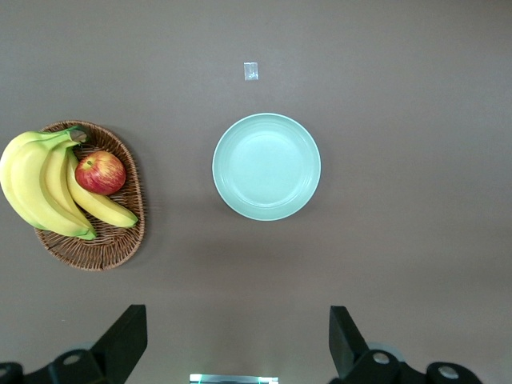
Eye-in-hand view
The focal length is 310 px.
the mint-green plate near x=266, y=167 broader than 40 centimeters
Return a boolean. false
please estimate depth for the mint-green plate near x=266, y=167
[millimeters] The depth is 585 millimeters.
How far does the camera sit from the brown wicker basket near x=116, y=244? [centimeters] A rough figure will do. Roughly 60 centimeters from the viewpoint.
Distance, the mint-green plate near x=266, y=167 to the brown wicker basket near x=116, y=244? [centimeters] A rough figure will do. Estimated: 33 centimeters.
